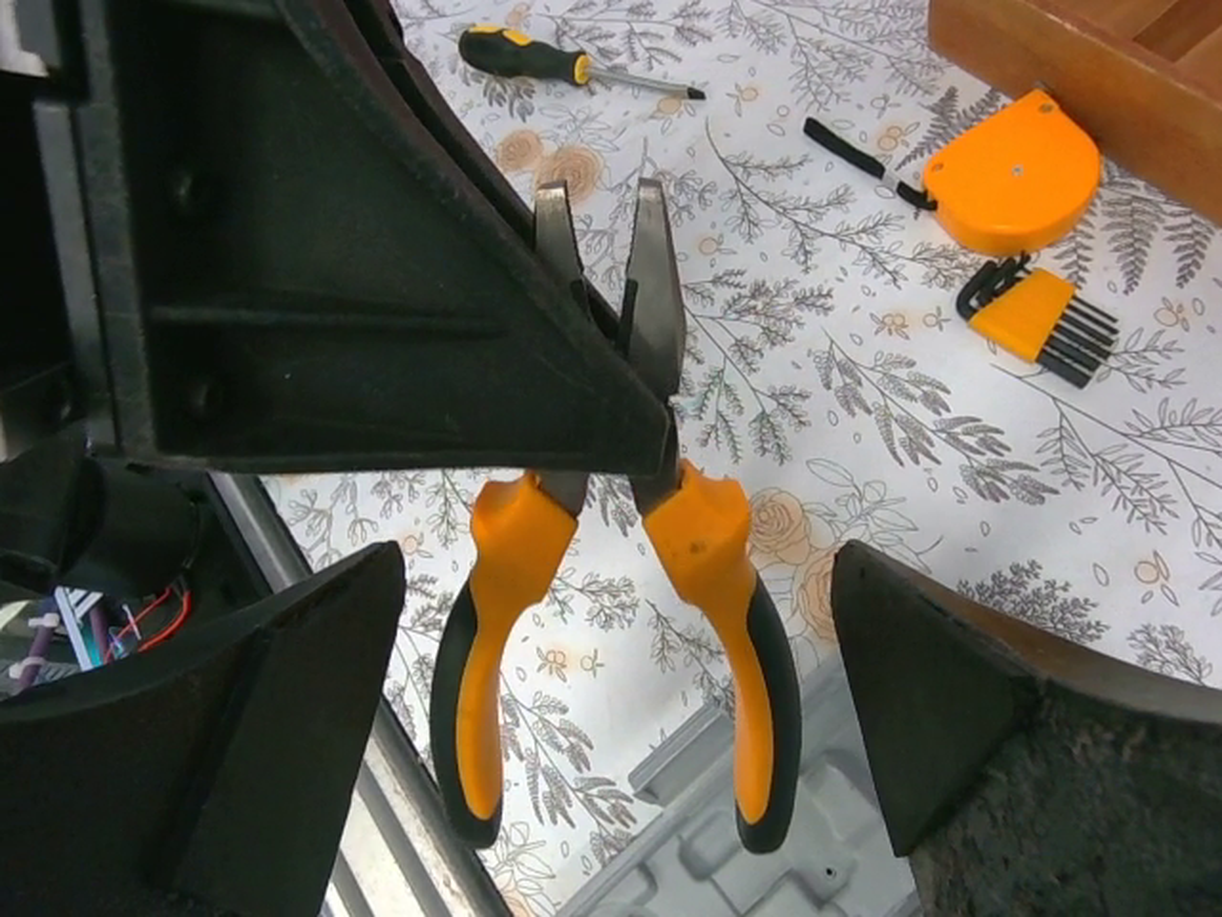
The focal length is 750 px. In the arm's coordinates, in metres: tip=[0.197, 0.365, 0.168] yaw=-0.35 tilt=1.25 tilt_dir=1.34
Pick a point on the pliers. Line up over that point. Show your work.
Pliers: pixel (694, 514)
Spot straight below the gripper: (614, 560)
Offset right in the picture: about 0.019 m
Offset up in the picture: about 0.005 m
Picture right, in the arm's axes = (cos(yaw), sin(yaw)) = (cos(-0.35), sin(-0.35)) = (0.939, -0.343)
Picture up, in the arm's axes = (-sin(yaw), cos(yaw)) = (0.343, 0.939)
Move = offset right * picture right + offset up * picture up = 0.019 * (0.939, -0.343) + 0.005 * (0.343, 0.939) = (0.020, -0.002) m
Target = tip + move = (0.197, 0.365) + (0.020, -0.002) = (0.217, 0.363) m
Length of the move = sqrt(0.020^2 + (-0.002)^2) = 0.02010 m
Lined up already (within 0.02 m)? 0.02010 >= 0.02, so no
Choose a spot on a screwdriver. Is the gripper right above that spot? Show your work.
Screwdriver: pixel (503, 52)
Spot straight below the gripper: (614, 560)
Offset right in the picture: about -0.115 m
Offset up in the picture: about 0.327 m
Picture right, in the arm's axes = (cos(yaw), sin(yaw)) = (cos(-0.35), sin(-0.35)) = (0.939, -0.343)
Picture up, in the arm's axes = (-sin(yaw), cos(yaw)) = (0.343, 0.939)
Move = offset right * picture right + offset up * picture up = -0.115 * (0.939, -0.343) + 0.327 * (0.343, 0.939) = (0.004, 0.346) m
Target = tip + move = (0.197, 0.365) + (0.004, 0.346) = (0.201, 0.711) m
Length of the move = sqrt(0.004^2 + 0.346^2) = 0.346 m
Lined up (within 0.02 m)? 0.346 >= 0.02, so no
